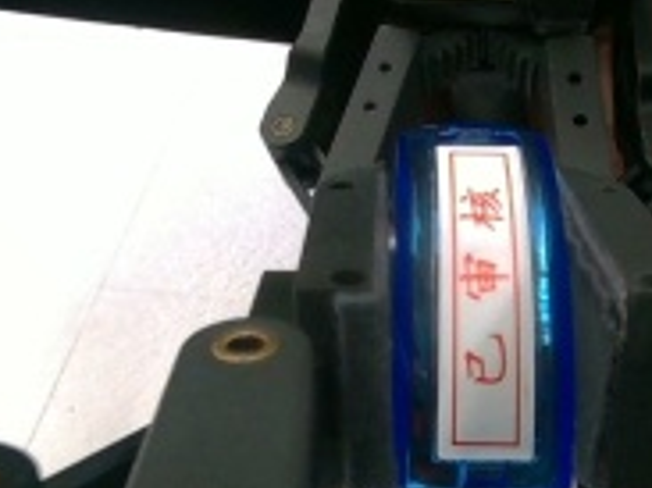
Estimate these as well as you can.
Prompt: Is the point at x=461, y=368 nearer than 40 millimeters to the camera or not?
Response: No

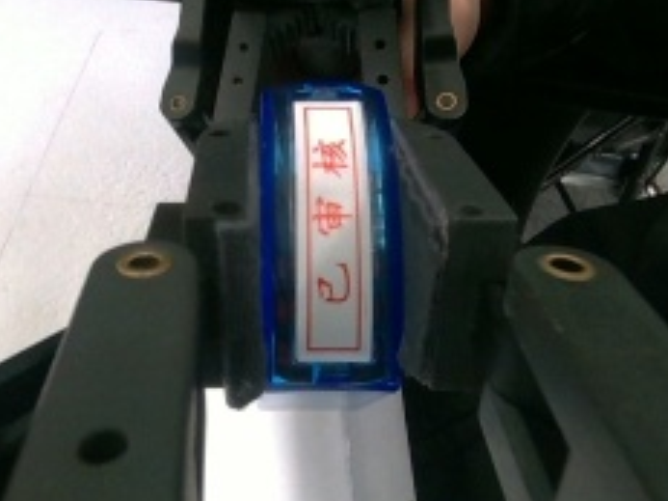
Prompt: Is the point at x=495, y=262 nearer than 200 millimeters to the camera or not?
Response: Yes

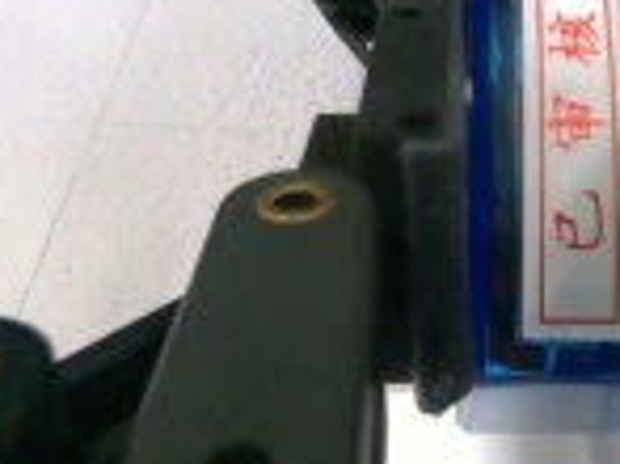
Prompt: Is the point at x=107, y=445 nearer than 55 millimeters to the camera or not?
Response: No

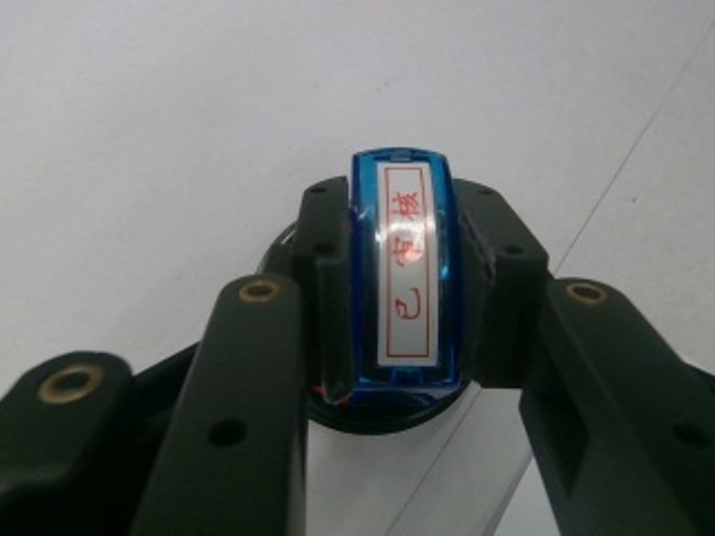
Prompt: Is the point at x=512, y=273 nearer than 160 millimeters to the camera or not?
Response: Yes

